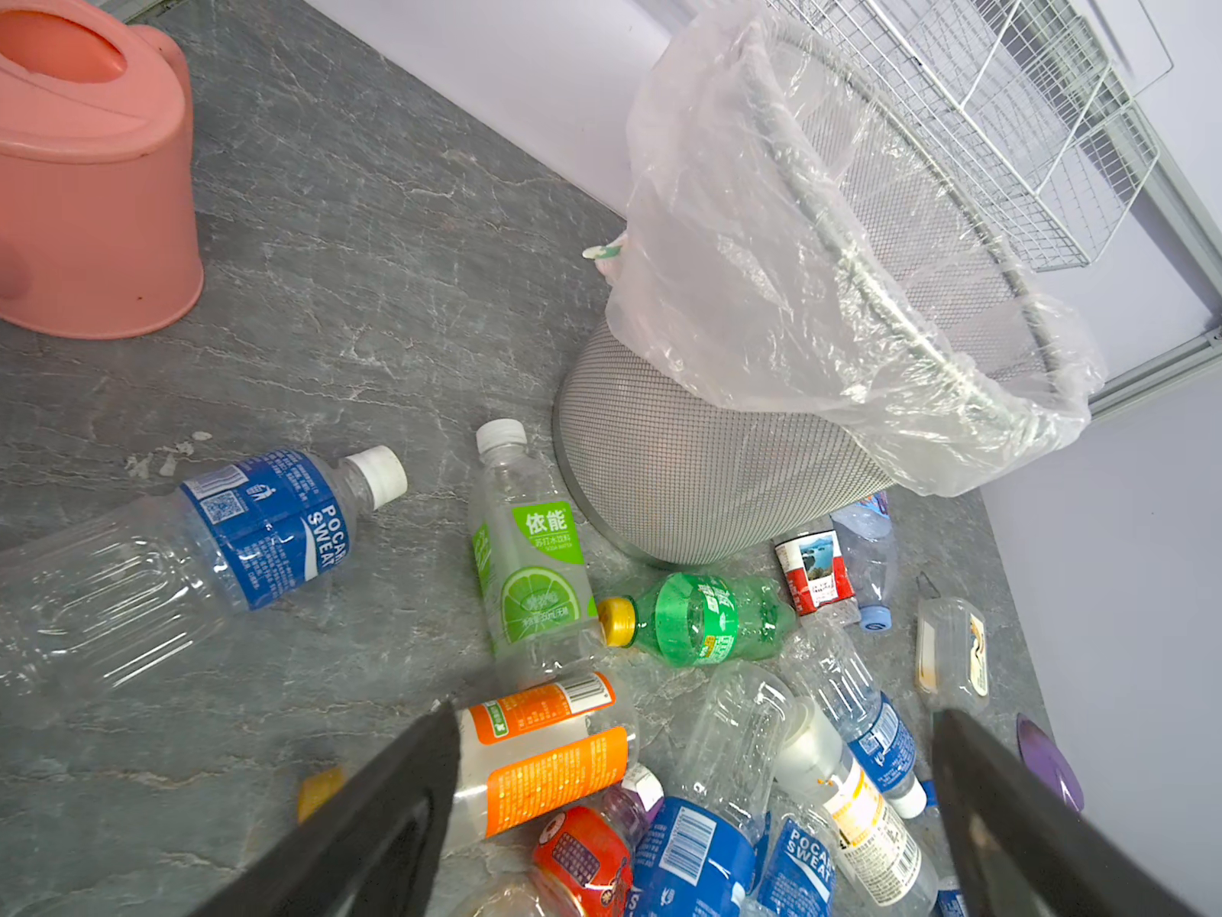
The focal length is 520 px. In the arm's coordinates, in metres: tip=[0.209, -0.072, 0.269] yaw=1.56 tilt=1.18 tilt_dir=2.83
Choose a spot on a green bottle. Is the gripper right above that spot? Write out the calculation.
Green bottle: at (706, 619)
Spot straight below the gripper: (384, 806)
Error right in the picture ≈ 0.166 m
Error up in the picture ≈ 0.106 m
Picture right, in the arm's axes = (cos(yaw), sin(yaw)) = (cos(1.56), sin(1.56)) = (0.011, 1.000)
Picture up, in the arm's axes = (-sin(yaw), cos(yaw)) = (-1.000, 0.011)
Move = error right · picture right + error up · picture up = 0.166 · (0.011, 1.000) + 0.106 · (-1.000, 0.011) = (-0.104, 0.167) m
Target = tip + move = (0.209, -0.072) + (-0.104, 0.167) = (0.105, 0.095) m
Length of the move = √((-0.104)² + 0.167²) = 0.197 m
Lined up (within 0.02 m)? 0.197 ≥ 0.02, so no
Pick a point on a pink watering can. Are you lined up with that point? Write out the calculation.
Pink watering can: at (69, 243)
Spot straight below the gripper: (384, 806)
Error right in the picture ≈ -0.202 m
Error up in the picture ≈ 0.191 m
Picture right, in the arm's axes = (cos(yaw), sin(yaw)) = (cos(1.56), sin(1.56)) = (0.011, 1.000)
Picture up, in the arm's axes = (-sin(yaw), cos(yaw)) = (-1.000, 0.011)
Move = error right · picture right + error up · picture up = -0.202 · (0.011, 1.000) + 0.191 · (-1.000, 0.011) = (-0.193, -0.200) m
Target = tip + move = (0.209, -0.072) + (-0.193, -0.200) = (0.016, -0.272) m
Length of the move = √((-0.193)² + (-0.200)²) = 0.278 m
Lined up (within 0.02 m)? 0.278 ≥ 0.02, so no
